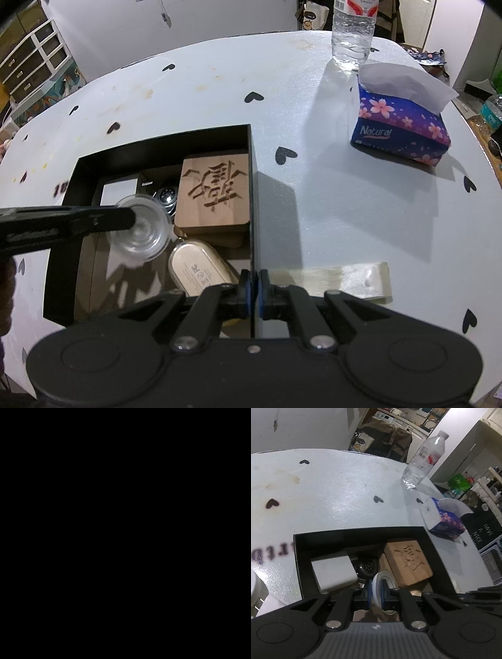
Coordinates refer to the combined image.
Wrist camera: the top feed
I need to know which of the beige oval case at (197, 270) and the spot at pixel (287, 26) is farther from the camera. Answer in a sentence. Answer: The spot at pixel (287, 26) sits farther back.
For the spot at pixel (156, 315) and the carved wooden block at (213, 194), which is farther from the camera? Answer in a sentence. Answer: The more distant is the carved wooden block at (213, 194).
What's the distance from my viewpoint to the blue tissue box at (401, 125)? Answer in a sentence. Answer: It's roughly 194 millimeters from the lens.
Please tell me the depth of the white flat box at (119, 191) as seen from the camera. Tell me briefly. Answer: Roughly 219 millimeters.
